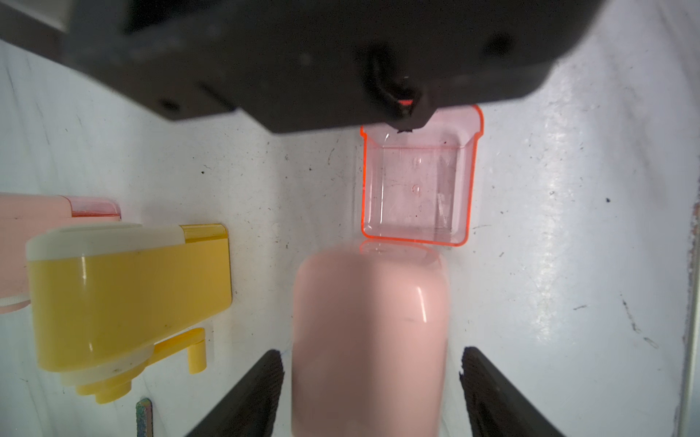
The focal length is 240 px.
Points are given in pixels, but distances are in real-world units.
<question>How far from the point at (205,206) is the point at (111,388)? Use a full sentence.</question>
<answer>The point at (111,388) and the point at (205,206) are 10.8 cm apart.</answer>
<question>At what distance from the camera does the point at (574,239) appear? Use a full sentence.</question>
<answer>The estimated depth of the point at (574,239) from the camera is 12.4 cm.</answer>
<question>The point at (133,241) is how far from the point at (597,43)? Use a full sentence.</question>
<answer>distance from the point at (597,43) to the point at (133,241) is roughly 25.1 cm</answer>
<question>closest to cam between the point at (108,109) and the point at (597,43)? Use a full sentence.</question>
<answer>Of the point at (108,109) and the point at (597,43), the camera is closer to the point at (597,43).</answer>
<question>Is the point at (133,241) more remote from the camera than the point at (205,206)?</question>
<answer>No</answer>
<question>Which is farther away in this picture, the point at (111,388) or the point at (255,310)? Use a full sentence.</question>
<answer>Between the point at (111,388) and the point at (255,310), the one lying at greater depth is the point at (255,310).</answer>
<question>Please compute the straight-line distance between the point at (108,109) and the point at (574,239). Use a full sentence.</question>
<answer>The vector from the point at (108,109) to the point at (574,239) has a length of 34.9 cm.</answer>
